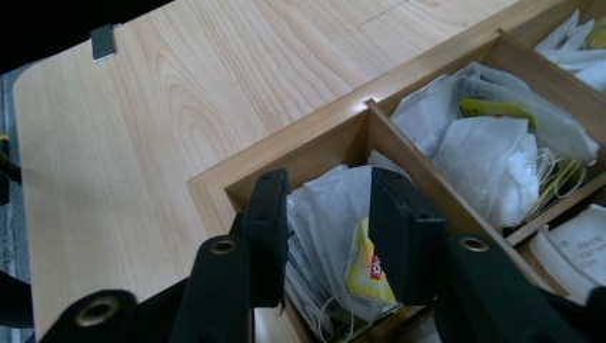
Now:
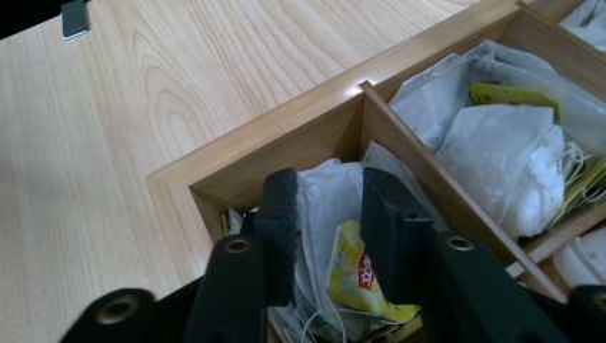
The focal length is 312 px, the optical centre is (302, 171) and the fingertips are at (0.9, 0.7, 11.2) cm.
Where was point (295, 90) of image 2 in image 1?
[305, 105]
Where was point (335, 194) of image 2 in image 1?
[344, 196]
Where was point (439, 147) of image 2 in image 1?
[435, 154]
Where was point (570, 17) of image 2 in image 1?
[546, 41]
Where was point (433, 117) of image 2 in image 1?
[429, 128]
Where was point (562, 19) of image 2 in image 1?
[538, 43]
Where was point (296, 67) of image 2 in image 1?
[306, 84]
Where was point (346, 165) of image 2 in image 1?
[354, 169]
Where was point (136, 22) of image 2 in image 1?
[158, 45]
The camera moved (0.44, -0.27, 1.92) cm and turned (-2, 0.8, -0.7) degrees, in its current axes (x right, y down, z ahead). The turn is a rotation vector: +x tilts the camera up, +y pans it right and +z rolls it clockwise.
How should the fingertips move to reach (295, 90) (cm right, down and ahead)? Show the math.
In image 1: (305, 105)
Lens distortion: small
With the camera's turn undone = (305, 105) rotated by (2, -0.8, 0.7) degrees = (302, 94)
Disparity in x = 302 - 295 = 7 px, too small to triangulate
Depth by eye ~ 20.5 cm
Right of the camera = (x - centre x) * depth / focal length = (295 - 302) * 20.5 / 312 = -0.5 cm
Down from the camera = (y - centre y) * depth / focal length = (90 - 171) * 20.5 / 312 = -5.3 cm
Offset = (right, down, depth) - fingertips = (-0.5, -5.3, 20.5) - (0.9, 0.7, 11.2) = (-1.4, -6.0, 9.3) cm
Would closing now pinch that exact spot? no
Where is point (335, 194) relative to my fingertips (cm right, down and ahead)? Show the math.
In image 1: (344, 196)
Lens distortion: small, but the point shifts too little to triangulate reliably
Depth by eye ~ 9.6 cm
Right of the camera = (x - centre x) * depth / focal length = (335 - 302) * 9.6 / 312 = 1.0 cm
Down from the camera = (y - centre y) * depth / focal length = (194 - 171) * 9.6 / 312 = 0.7 cm
Offset = (right, down, depth) - fingertips = (1.0, 0.7, 9.6) - (0.9, 0.7, 11.2) = (0.1, 0.0, -1.6) cm
Would closing now pinch that exact spot? yes
